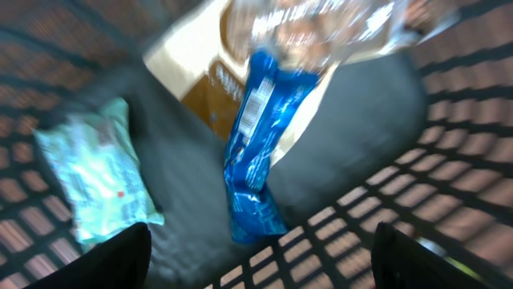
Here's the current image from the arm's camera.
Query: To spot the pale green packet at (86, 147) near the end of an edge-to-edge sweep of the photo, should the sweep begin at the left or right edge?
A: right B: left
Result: A
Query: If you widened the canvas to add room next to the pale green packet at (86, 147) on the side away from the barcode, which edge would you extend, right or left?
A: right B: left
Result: B
